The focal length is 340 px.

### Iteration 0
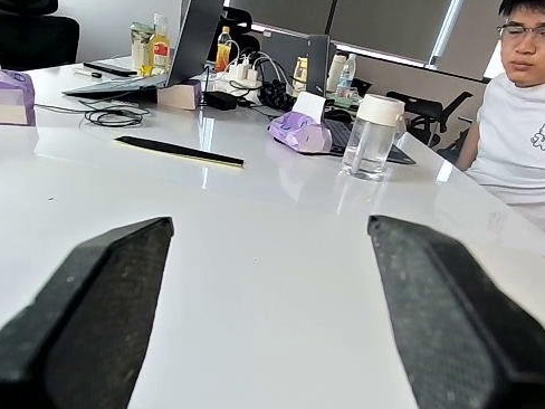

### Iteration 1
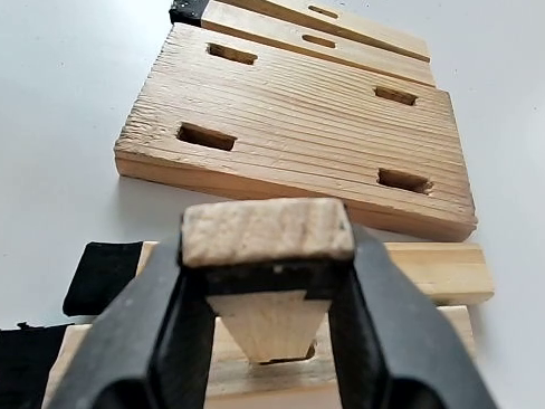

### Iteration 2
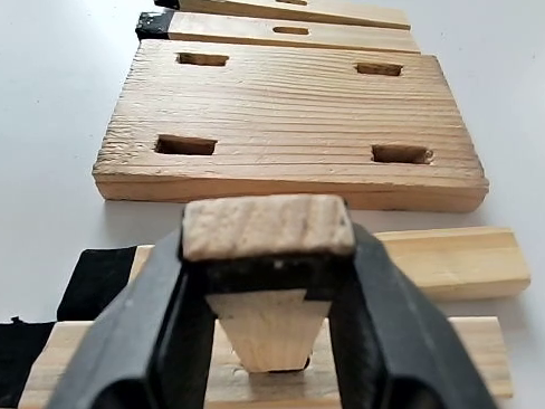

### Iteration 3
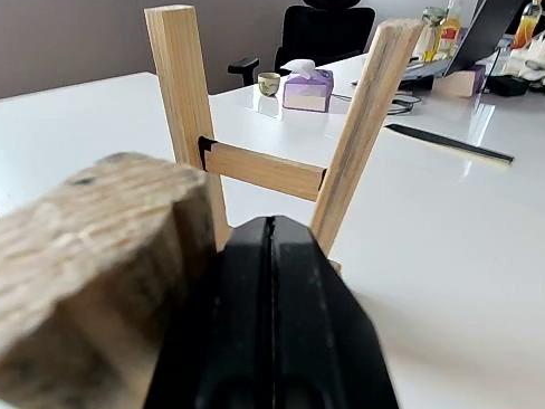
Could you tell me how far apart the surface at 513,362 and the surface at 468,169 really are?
34.2 cm

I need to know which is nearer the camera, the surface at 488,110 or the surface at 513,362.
the surface at 513,362

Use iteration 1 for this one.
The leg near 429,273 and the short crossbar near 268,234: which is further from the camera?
the leg

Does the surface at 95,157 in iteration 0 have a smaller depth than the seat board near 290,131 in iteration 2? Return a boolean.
false

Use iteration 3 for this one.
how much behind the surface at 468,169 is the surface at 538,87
33.3 cm

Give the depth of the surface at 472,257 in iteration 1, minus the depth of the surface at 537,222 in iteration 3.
-20.9 cm

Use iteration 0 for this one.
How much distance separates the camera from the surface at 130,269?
7.7 cm

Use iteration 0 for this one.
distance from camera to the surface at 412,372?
7.3 cm

